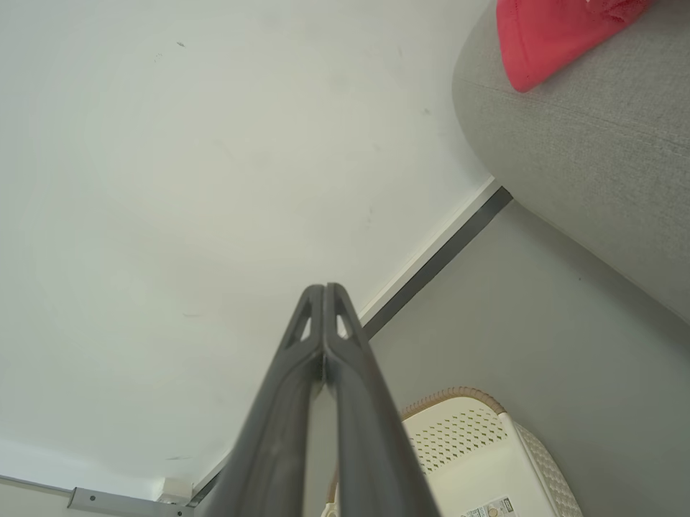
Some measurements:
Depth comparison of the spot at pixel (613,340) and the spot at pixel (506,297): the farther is the spot at pixel (506,297).
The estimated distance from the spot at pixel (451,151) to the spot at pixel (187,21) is 41.3 centimetres.
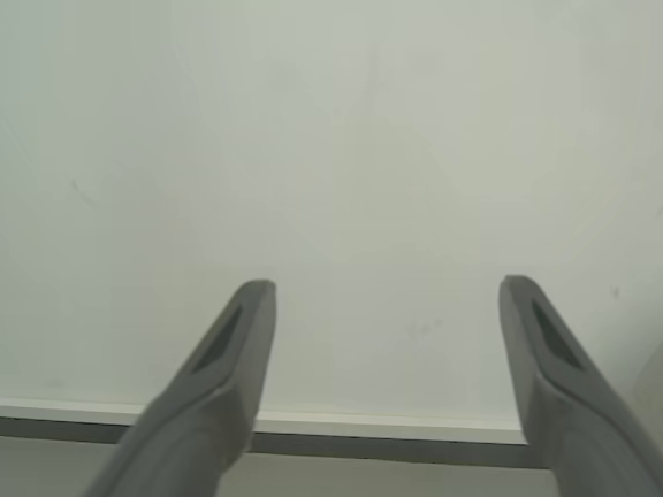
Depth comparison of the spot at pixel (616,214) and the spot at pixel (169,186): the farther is the spot at pixel (169,186).
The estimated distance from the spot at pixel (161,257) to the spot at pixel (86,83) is 17.7 centimetres.
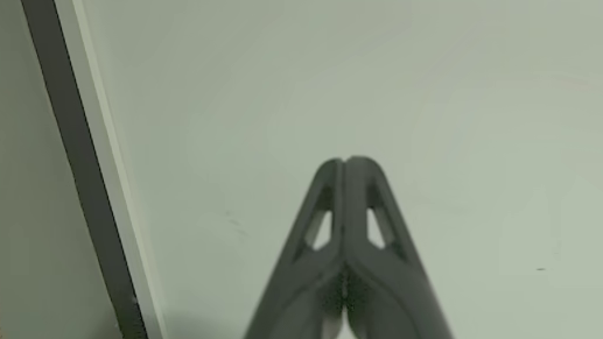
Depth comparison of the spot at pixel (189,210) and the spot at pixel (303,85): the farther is the spot at pixel (189,210).
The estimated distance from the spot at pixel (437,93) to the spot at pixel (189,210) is 33.5 centimetres.
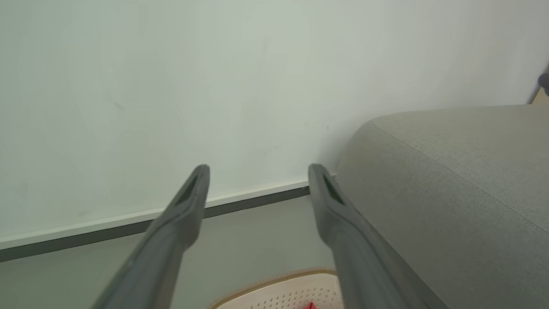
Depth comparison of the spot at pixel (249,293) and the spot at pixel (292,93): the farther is the spot at pixel (292,93).
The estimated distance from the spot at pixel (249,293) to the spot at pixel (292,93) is 45.6 centimetres.
